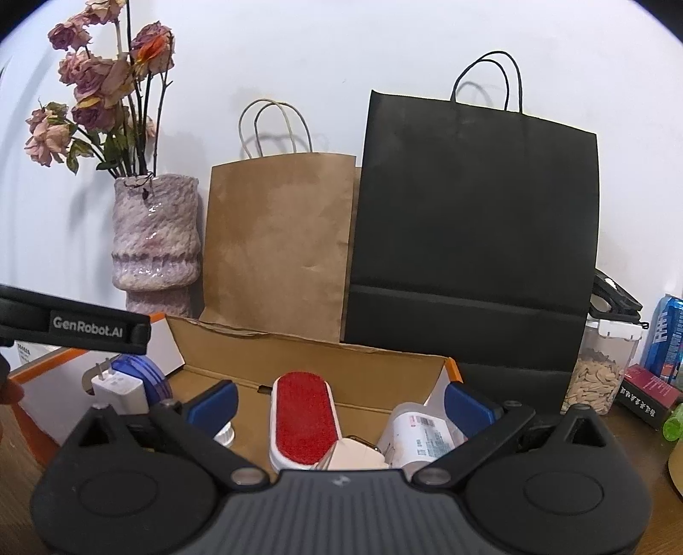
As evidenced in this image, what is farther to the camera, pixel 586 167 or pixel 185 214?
pixel 185 214

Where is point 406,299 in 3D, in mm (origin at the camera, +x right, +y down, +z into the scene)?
(59, -9, 293)

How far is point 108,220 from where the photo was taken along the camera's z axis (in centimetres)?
47.1

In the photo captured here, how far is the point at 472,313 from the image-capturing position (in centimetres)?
28.4

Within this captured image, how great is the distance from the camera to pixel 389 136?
0.27m

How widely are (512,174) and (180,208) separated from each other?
377 millimetres

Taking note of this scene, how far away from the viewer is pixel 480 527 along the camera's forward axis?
0.132ft

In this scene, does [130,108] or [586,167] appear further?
[130,108]

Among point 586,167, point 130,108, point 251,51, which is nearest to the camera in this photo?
point 586,167

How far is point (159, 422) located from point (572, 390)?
1.275 feet

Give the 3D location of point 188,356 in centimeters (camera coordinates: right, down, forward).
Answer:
(-18.7, 5.8, 34.7)

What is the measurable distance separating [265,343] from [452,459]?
0.28 m

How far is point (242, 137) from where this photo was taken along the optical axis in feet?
1.28

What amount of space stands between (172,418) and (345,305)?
0.927 feet

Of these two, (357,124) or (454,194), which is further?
(357,124)

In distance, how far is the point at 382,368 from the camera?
0.30 metres

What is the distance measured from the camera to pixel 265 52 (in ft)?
1.16

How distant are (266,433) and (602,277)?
1.303 ft

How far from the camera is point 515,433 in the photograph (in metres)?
0.07

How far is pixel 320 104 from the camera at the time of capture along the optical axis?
0.36m

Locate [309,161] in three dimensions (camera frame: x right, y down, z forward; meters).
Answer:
(-0.039, -0.166, 0.330)

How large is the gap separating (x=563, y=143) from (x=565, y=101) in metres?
0.17

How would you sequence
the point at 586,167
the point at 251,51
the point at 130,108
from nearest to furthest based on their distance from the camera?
the point at 586,167 → the point at 130,108 → the point at 251,51
